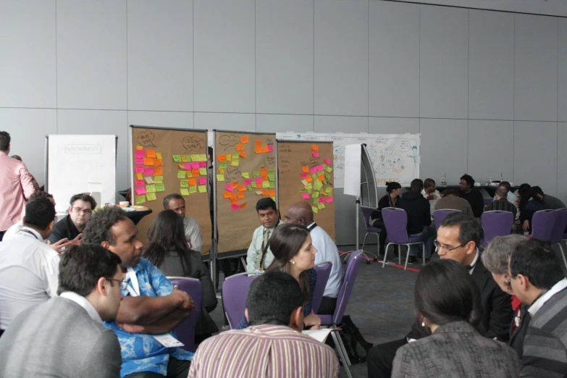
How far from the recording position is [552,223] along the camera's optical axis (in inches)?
289

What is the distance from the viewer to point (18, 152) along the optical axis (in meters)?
7.81

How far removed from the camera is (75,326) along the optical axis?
1584mm

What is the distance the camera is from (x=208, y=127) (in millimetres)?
8883

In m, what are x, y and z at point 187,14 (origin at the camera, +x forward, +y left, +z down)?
(8.74, 1.63, -2.96)

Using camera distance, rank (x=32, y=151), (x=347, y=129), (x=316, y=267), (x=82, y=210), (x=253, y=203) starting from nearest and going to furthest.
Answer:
(x=316, y=267)
(x=82, y=210)
(x=253, y=203)
(x=32, y=151)
(x=347, y=129)

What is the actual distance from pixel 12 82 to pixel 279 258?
6683mm

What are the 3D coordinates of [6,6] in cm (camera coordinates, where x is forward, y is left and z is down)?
(776, 416, -274)

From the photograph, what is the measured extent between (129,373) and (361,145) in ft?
22.2

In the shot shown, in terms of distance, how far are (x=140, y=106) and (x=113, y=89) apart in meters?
0.48

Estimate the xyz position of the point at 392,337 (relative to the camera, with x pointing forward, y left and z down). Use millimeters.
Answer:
(4566, -959, 1313)

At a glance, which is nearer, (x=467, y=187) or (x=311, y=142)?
(x=311, y=142)

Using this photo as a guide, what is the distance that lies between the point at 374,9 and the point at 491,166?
4.02 m

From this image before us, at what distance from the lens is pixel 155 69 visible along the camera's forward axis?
856cm

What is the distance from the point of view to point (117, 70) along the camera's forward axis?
8344mm

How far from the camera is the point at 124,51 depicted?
27.5 feet

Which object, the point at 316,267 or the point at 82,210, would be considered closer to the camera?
the point at 316,267

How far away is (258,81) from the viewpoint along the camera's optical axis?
9219mm

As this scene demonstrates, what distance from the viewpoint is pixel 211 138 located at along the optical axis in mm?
8547

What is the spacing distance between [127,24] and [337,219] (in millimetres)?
5037

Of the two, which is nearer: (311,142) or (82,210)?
(82,210)

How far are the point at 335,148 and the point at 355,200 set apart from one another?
1.12m

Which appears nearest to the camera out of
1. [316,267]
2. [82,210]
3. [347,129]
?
[316,267]
